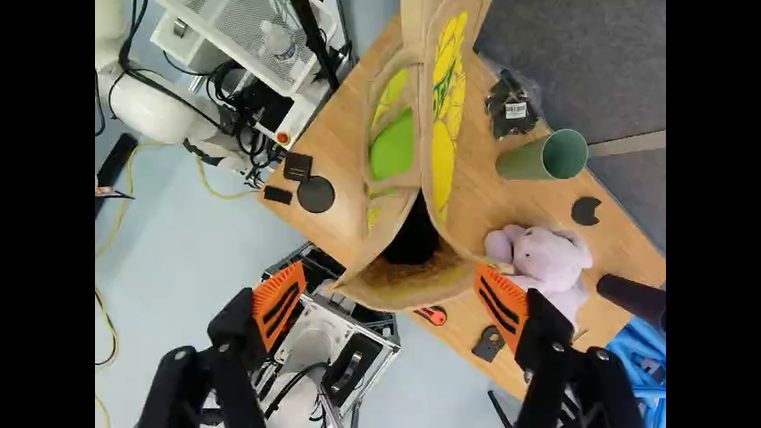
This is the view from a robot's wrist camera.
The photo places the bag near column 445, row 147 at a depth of 44 centimetres.
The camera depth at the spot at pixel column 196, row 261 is 125 centimetres.
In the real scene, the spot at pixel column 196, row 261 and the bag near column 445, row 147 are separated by 154 centimetres, point to point.
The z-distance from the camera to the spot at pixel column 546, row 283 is 41 centimetres.
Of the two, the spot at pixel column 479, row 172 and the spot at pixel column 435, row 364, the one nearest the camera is the spot at pixel column 479, row 172.
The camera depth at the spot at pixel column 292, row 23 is 58 centimetres.
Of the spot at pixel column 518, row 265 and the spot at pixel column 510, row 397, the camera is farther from the spot at pixel column 510, row 397.
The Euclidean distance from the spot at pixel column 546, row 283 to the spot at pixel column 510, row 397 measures 162 centimetres.
